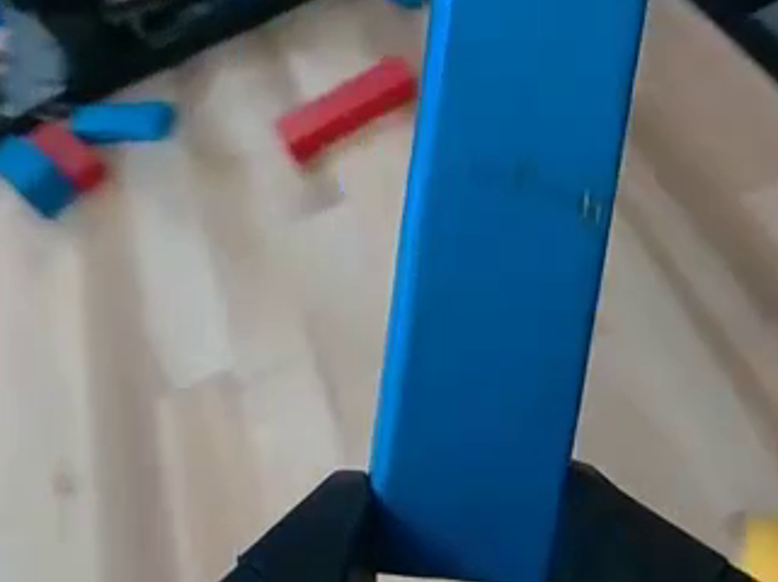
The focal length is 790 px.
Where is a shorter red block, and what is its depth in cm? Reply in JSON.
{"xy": [374, 93], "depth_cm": 47.4}
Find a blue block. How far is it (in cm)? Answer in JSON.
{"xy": [524, 83], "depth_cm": 9.1}
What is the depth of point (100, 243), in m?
0.498
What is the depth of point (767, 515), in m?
0.293
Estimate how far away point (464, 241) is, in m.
0.094
